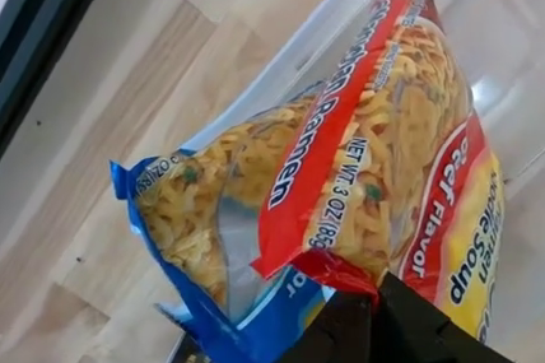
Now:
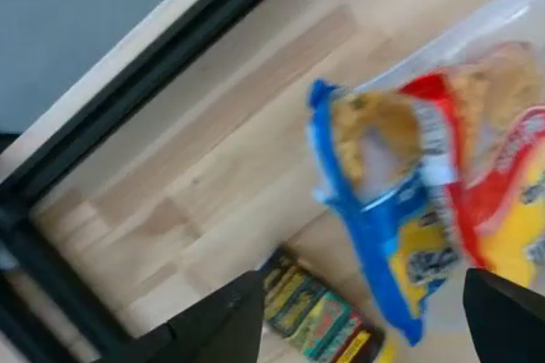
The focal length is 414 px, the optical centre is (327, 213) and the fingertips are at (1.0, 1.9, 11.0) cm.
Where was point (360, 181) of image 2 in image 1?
[225, 287]
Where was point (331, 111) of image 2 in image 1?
[151, 201]
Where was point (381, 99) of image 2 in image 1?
[228, 155]
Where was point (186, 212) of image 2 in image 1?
[83, 295]
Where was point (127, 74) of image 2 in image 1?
out of view
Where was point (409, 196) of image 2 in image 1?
[303, 279]
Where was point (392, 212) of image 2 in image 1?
[284, 308]
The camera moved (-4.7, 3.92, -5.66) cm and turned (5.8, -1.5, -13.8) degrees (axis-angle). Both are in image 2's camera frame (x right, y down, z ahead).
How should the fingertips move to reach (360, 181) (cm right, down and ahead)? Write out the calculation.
In image 1: (225, 287)
Lens distortion: small
With the camera's turn undone = (225, 287) rotated by (-5.8, 1.5, 13.8) degrees = (214, 304)
Parallax in x = 214 - 360 = -146 px
Pixels from centre = 214 - 327 = -113 px
Depth = (focal length * move right - pixels from centre * move ahead) / parallax = (414 * (-4.7) - (-113) * (-5.66)) / (-146) = (-1945.8 - 639.58) / (-146) = -2585.38 / (-146) = 17.7 cm
Right of the camera = (x - centre x) * depth / focal length = (360 - 327) * 17.7 / 414 = 1.4 cm
Down from the camera = (y - centre y) * depth / focal length = (181 - 213) * 17.7 / 414 = -1.4 cm
Offset = (right, down, depth) - fingertips = (1.4, -1.4, 17.7) - (1.0, 1.9, 11.0) = (0.4, -3.3, 6.7) cm
Is that point where the fingertips would close? no
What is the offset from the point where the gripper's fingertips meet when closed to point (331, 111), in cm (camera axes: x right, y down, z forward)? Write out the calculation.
In image 1: (151, 201)
Lens distortion: small
With the camera's turn undone = (151, 201) rotated by (-5.8, 1.5, 13.8) degrees = (167, 203)
Parallax in x = 167 - 331 = -164 px
Pixels from centre = 167 - 327 = -160 px
Depth = (focal length * move right - pixels from centre * move ahead) / parallax = (414 * (-4.7) - (-160) * (-5.66)) / (-164) = (-1945.8 - 905.6) / (-164) = -2851.4 / (-164) = 17.4 cm
Right of the camera = (x - centre x) * depth / focal length = (331 - 327) * 17.4 / 414 = 0.2 cm
Down from the camera = (y - centre y) * depth / focal length = (111 - 213) * 17.4 / 414 = -4.3 cm
Offset = (right, down, depth) - fingertips = (0.2, -4.3, 17.4) - (1.0, 1.9, 11.0) = (-0.8, -6.2, 6.4) cm
Is that point where the fingertips would close? no
